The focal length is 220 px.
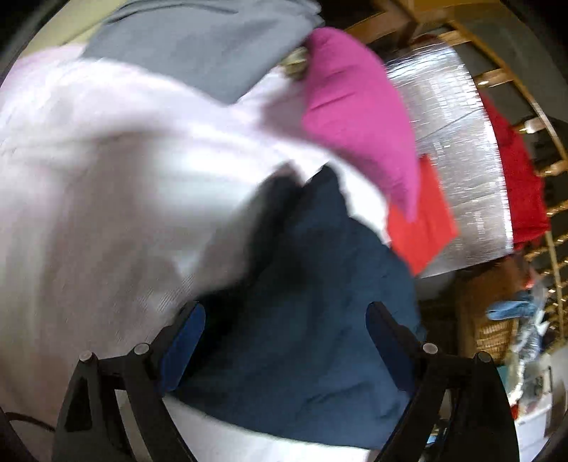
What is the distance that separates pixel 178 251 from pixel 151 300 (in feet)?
0.144

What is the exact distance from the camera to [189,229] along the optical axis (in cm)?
16.6

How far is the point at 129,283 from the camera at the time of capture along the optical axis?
11.8 cm

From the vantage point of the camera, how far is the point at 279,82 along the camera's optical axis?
0.323 metres

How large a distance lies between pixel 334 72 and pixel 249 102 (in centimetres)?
15.0

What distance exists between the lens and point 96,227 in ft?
0.361

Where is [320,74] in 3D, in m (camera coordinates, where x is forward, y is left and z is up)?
(0.251, -0.056, 0.253)

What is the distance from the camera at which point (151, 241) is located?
0.139 metres

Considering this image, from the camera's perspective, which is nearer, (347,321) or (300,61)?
(347,321)

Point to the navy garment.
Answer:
[312,313]

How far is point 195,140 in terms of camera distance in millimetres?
189

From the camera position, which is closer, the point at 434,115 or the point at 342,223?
the point at 342,223

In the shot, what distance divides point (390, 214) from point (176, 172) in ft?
2.141

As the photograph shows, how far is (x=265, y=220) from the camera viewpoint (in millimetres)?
213

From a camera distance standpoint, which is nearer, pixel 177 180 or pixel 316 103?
pixel 177 180

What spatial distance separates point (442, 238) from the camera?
749mm

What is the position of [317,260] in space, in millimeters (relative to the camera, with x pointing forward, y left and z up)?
(167, -27, -13)

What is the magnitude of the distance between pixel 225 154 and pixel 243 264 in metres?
0.120
